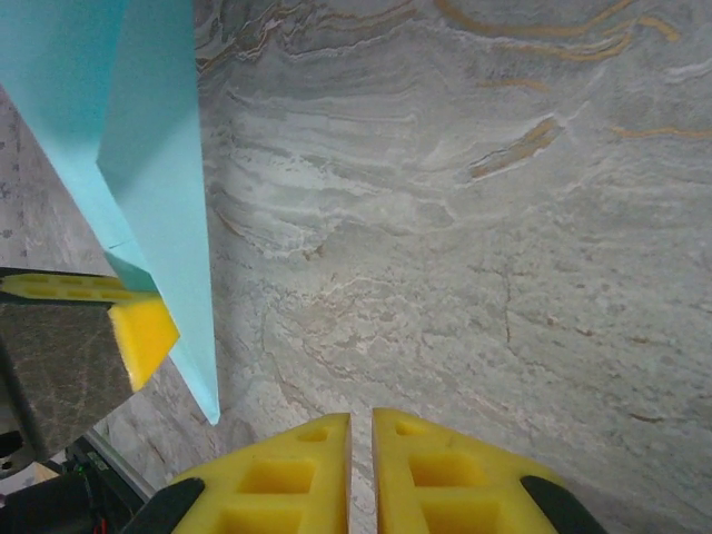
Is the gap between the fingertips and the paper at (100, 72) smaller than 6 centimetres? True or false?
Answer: False.
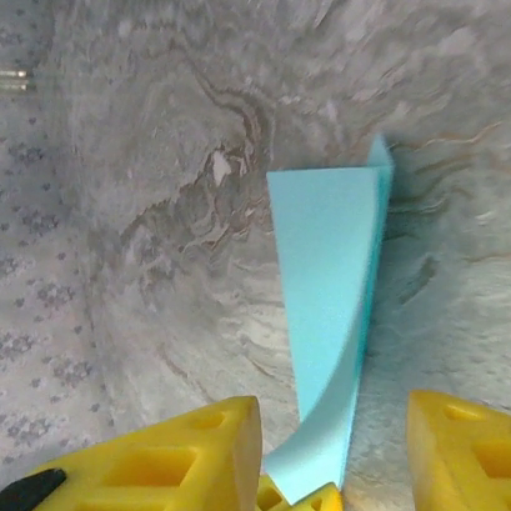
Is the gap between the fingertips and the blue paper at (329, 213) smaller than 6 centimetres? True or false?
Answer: False.
